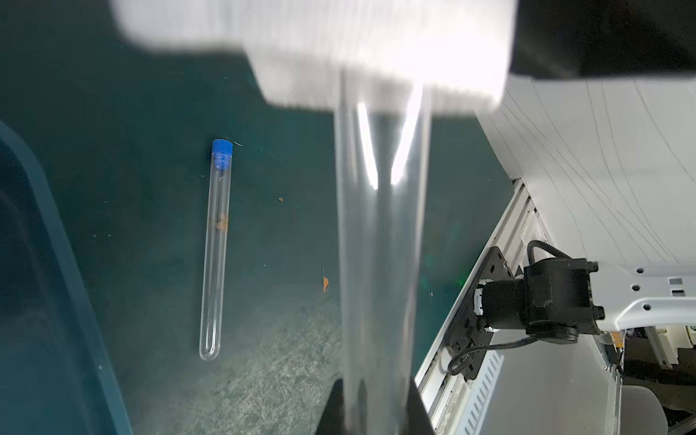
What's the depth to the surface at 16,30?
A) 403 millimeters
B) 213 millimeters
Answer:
B
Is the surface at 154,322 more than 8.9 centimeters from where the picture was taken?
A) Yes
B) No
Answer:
A
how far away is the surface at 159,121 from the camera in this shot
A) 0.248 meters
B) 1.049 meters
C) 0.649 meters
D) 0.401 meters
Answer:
A
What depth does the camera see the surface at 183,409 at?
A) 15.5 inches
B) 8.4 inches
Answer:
B
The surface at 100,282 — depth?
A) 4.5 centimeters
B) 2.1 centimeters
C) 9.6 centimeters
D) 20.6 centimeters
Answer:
D
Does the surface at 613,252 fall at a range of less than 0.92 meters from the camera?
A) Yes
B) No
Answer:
A
